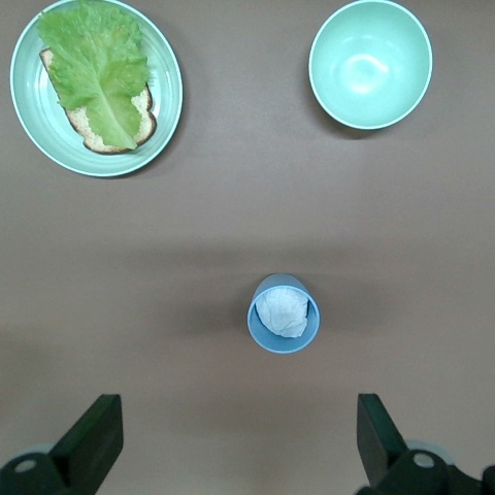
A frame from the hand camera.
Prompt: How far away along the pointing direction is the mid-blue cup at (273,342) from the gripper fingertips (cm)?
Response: 29.9 cm

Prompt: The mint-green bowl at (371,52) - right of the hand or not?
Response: Yes

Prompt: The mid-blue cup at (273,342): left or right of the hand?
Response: Right

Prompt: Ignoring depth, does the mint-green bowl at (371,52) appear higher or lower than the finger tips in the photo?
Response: Higher

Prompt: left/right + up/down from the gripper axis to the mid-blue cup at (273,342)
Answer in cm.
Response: Right: 1.9 cm, then down: 7.1 cm

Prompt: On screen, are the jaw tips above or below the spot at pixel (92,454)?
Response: Above

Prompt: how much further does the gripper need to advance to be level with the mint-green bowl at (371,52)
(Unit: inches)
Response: 13.0 in

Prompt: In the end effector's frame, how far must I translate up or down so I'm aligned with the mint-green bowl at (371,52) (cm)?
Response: Up: 27.1 cm

